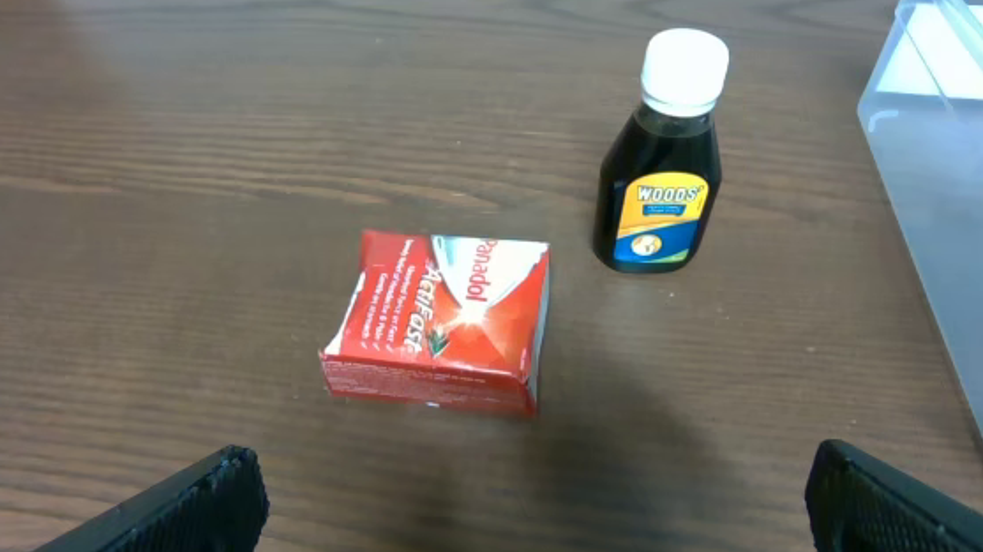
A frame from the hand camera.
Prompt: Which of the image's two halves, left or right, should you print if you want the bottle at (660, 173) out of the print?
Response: Left.

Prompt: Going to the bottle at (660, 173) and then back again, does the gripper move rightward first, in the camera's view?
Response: Yes.

